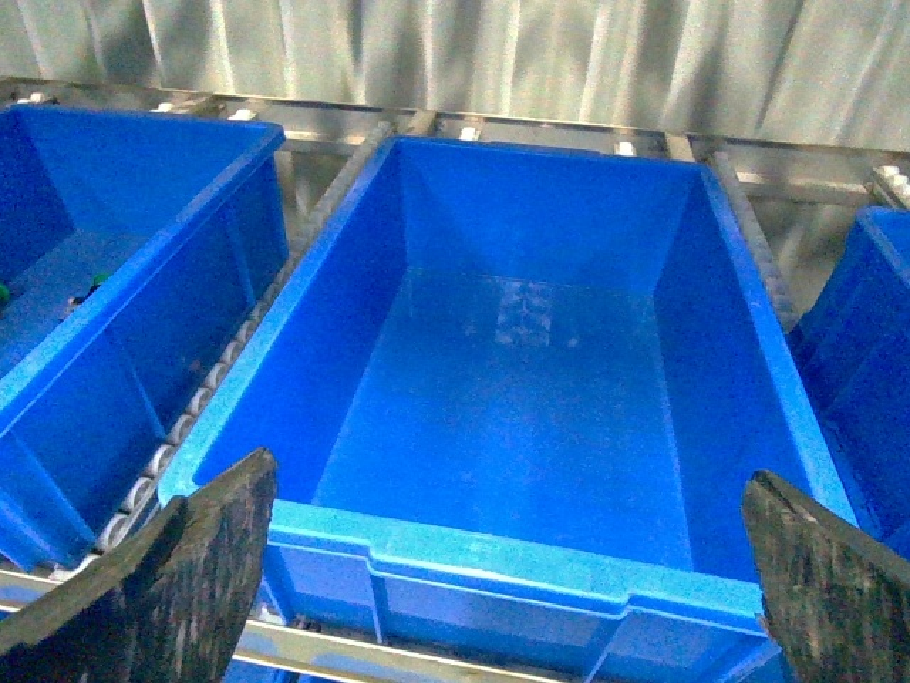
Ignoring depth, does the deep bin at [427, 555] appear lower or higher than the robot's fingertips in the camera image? lower
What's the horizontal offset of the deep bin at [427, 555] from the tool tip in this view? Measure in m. 0.021 metres left
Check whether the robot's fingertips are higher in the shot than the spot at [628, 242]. no
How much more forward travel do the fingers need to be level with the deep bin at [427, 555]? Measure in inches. 4.1 inches
